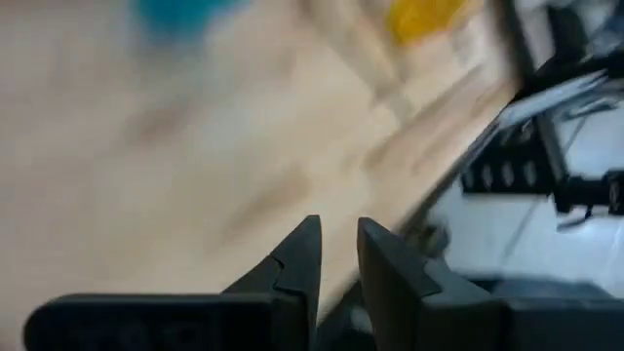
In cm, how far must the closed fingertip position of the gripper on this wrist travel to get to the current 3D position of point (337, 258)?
21.7

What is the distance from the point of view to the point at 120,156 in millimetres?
213

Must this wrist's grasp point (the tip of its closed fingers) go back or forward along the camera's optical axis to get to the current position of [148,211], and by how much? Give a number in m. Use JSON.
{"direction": "forward", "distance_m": 0.111}

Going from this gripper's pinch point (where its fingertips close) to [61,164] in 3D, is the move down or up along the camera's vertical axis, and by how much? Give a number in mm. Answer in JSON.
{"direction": "up", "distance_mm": 28}

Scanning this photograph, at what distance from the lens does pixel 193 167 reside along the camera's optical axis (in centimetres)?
24.0

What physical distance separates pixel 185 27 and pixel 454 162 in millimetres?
375

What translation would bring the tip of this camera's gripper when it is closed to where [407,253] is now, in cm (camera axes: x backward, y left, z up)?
(3.2, -1.3, 0.1)

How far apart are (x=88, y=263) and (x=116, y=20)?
16.4 centimetres

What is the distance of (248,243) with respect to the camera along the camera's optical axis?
0.263 m

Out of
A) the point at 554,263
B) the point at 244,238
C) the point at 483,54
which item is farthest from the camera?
the point at 554,263

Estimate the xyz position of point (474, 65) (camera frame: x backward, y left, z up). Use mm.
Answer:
(-490, -250, 176)

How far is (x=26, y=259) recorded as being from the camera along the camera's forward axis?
18.3cm

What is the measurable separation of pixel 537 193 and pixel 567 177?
0.217 feet

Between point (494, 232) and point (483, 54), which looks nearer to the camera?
point (483, 54)

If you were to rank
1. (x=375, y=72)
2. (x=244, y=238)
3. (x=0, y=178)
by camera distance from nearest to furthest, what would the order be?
(x=0, y=178), (x=244, y=238), (x=375, y=72)

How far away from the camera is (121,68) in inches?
8.47

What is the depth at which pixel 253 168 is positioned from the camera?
10.55 inches

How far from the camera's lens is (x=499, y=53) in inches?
21.36

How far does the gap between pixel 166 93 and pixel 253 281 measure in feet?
0.691

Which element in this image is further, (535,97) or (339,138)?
(535,97)

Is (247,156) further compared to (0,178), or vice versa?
(247,156)

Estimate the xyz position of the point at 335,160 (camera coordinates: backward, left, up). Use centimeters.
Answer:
(-32.1, -2.2, 1.8)

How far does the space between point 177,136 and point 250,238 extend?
0.099 metres

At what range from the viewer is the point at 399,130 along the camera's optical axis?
38.0 cm

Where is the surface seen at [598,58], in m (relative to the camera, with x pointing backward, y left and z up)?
(-0.491, -0.446, 0.187)

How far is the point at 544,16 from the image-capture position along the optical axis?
0.621 m
